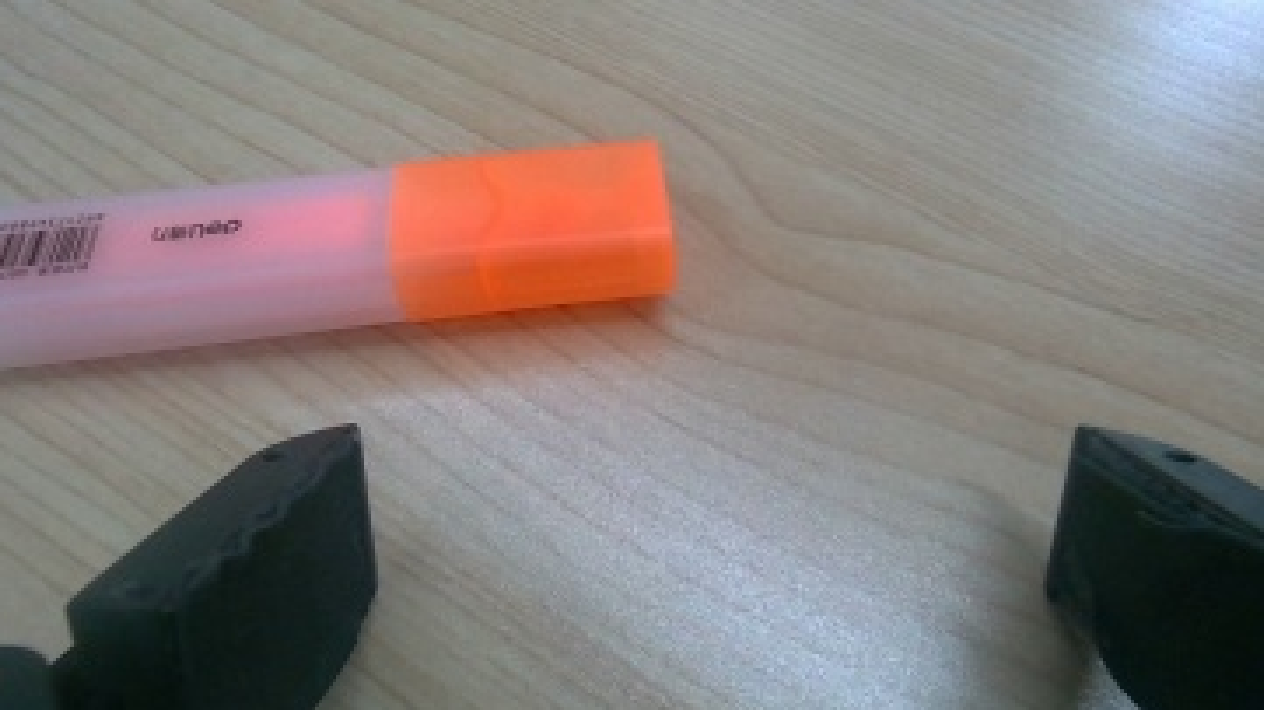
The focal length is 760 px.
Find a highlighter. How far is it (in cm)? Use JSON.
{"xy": [43, 285], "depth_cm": 10.3}
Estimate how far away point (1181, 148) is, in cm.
13.4
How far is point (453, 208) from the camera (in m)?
0.108
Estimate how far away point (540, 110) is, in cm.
14.0
